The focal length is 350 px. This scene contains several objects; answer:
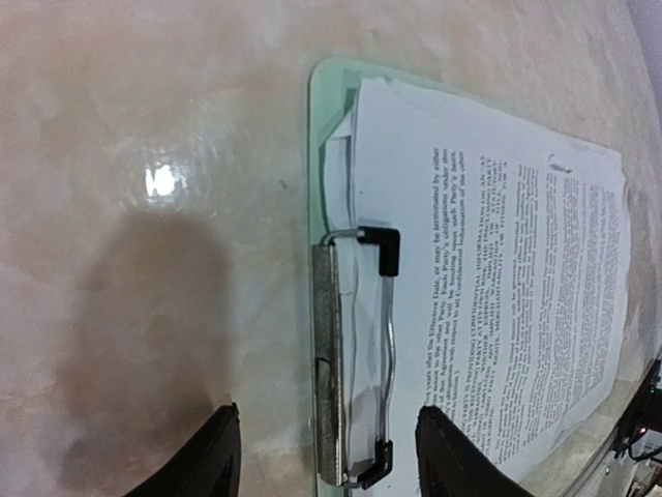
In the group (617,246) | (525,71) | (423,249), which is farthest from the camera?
(617,246)

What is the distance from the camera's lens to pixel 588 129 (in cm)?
20.4

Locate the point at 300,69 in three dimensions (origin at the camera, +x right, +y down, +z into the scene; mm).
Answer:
(-9, -57, 107)

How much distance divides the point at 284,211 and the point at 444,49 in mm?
105

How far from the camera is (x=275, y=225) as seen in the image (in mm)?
105

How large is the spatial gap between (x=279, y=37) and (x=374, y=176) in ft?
0.189

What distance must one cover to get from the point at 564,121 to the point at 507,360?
15.5cm

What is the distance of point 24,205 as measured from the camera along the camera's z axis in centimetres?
7.2

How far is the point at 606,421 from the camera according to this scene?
0.264 m

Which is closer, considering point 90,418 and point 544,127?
point 90,418

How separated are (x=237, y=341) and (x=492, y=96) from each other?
0.511ft

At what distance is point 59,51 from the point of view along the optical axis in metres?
0.073

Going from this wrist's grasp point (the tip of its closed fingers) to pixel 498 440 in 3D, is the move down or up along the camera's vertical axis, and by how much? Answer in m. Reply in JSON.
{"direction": "down", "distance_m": 0.054}

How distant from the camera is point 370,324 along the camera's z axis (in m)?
0.113

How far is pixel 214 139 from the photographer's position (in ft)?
0.316

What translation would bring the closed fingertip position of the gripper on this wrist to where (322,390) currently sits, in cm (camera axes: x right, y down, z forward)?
(-0.2, -0.4, 1.6)

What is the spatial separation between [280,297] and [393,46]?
4.11 inches

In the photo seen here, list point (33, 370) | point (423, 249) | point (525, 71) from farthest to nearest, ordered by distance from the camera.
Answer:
point (525, 71) → point (423, 249) → point (33, 370)

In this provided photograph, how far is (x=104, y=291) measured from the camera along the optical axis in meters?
0.084

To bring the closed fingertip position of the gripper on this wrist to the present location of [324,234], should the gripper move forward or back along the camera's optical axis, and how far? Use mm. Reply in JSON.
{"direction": "forward", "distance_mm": 18}

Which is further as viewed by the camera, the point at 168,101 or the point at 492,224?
the point at 492,224

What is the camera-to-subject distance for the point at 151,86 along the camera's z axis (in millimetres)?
87

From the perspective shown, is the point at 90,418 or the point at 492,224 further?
the point at 492,224

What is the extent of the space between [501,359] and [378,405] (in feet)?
0.242

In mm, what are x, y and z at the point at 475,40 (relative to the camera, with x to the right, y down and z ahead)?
(73, -101, 145)

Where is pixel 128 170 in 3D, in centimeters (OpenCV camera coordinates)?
(-5.6, -2.0, 8.6)

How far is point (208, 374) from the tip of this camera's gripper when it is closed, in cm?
3.9
